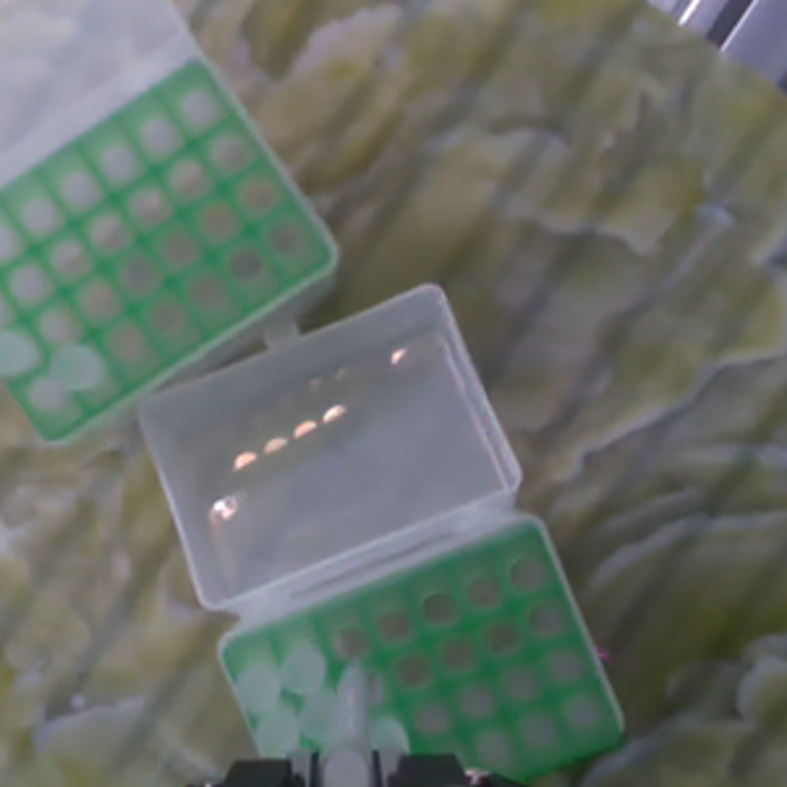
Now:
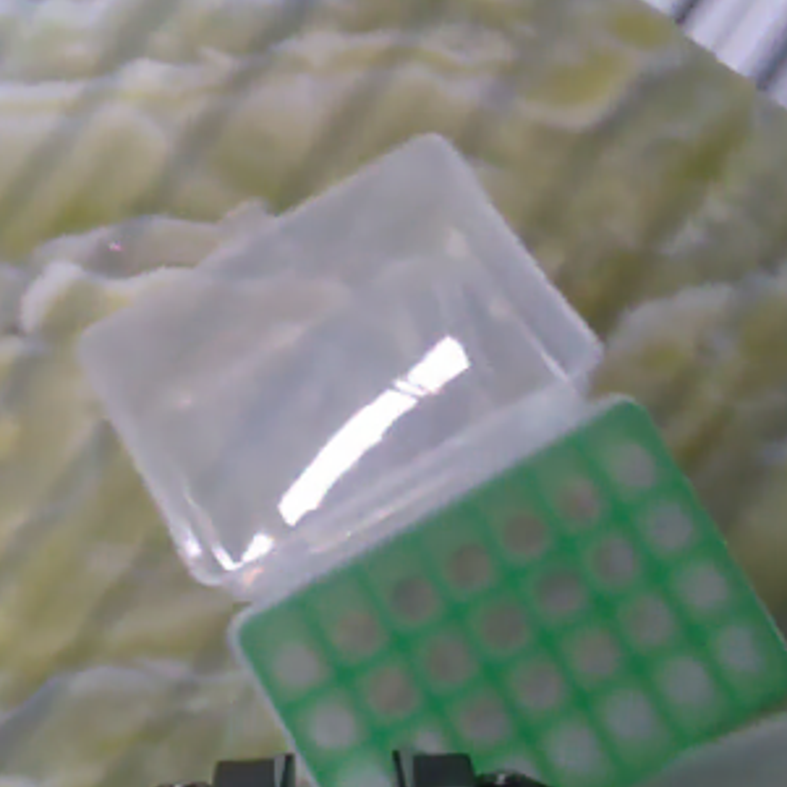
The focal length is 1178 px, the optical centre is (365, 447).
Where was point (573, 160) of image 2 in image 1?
out of view
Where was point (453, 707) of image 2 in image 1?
[79, 292]
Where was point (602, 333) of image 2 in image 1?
[292, 48]
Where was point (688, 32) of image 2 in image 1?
out of view
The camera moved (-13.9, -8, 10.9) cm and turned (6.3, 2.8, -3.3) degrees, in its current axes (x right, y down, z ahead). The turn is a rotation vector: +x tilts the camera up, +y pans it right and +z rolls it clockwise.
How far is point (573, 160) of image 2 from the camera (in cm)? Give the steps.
In image 1: out of view, so can't triangulate
Depth ≈ 44.3 cm
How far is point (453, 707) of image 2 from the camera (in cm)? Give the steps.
In image 1: (79, 292)
Lens distortion: small
With the camera's turn undone = (79, 292) rotated by (-6.3, -2.8, 3.3) degrees = (26, 403)
Shift in x = 26 − 453 = -427 px
Pixels from centre = 26 − 365 = -339 px
Depth = (focal length × move right − pixels from centre × move ahead) ÷ shift = (1178 × (-13.9) − (-339) × 10.9) ÷ (-427) = (-16374.2 − (-3695.1)) ÷ (-427) = -12679.1 ÷ (-427) = 29.7 cm
